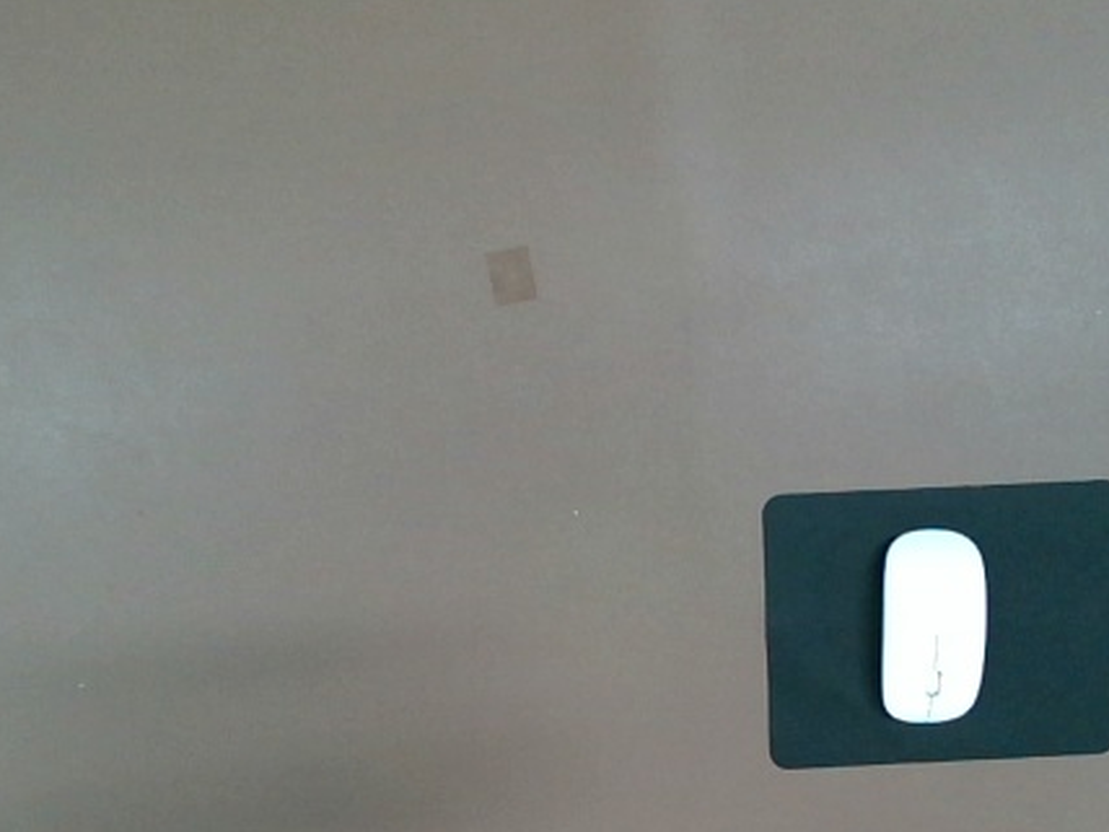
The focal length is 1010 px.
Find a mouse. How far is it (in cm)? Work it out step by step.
Location: (931, 625)
Edge pixels: (934, 530), (934, 721)
Size in pixels = 721 − 530 = 191 px
Physical size ≈ 11.1 cm
Depth = focal length × physical size ÷ size in pixels = 1010 × 11.1 ÷ 191 = 58.7 cm
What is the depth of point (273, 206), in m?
0.553
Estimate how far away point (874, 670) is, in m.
0.589
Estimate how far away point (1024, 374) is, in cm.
56.7
